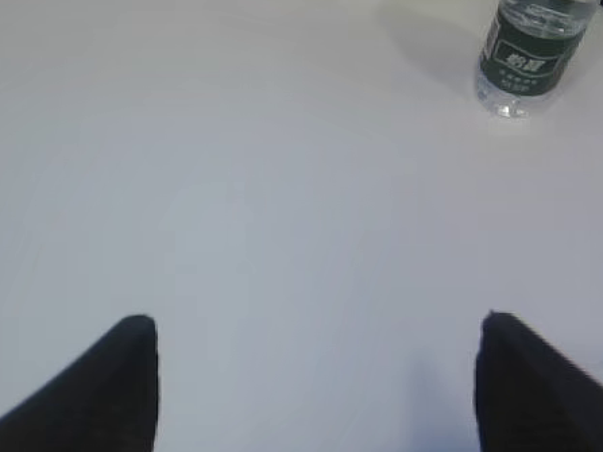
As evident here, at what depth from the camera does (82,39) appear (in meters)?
0.51

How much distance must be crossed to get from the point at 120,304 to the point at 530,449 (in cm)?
33.1

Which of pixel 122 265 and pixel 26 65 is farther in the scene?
pixel 26 65

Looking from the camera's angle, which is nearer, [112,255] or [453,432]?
[453,432]

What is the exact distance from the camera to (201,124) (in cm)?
46.9

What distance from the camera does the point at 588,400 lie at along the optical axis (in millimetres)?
90

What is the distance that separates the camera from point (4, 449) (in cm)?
7.8

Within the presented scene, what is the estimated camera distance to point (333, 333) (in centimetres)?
39.2

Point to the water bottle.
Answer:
(542,6)

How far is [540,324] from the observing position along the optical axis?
1.314ft

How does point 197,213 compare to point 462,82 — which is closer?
point 197,213

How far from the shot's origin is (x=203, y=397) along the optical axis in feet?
1.22

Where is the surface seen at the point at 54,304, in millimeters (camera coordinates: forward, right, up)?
(395, -145, -46)

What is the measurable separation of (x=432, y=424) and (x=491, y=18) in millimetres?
337

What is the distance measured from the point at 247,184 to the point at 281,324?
4.04 inches

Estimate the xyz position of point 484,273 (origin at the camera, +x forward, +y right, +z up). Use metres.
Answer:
(0.417, 0.115, -0.029)

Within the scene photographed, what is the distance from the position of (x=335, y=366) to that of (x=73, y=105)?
0.862ft

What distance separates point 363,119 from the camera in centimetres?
47.8
